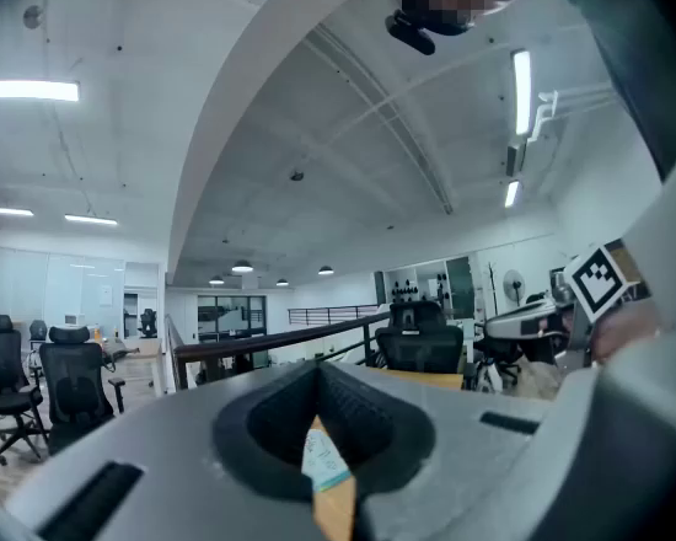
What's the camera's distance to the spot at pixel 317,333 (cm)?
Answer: Around 125.0 cm.
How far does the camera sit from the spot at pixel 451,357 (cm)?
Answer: Around 87.3 cm.
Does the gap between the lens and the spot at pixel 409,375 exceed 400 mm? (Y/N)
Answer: Y.
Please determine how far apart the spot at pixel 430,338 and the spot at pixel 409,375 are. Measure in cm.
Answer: Around 22.7 cm.
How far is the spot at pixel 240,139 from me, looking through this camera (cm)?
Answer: Around 202.3 cm.
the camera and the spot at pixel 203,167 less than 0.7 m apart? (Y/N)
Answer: N.
